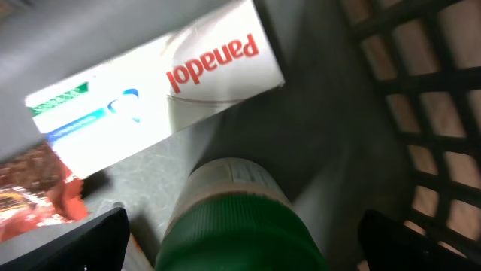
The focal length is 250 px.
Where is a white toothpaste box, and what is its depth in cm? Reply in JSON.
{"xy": [109, 111], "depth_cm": 11.9}
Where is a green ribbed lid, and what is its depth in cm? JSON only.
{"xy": [239, 232], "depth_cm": 7.6}
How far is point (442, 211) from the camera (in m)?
0.142
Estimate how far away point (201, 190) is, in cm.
11.2
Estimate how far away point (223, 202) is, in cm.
9.3
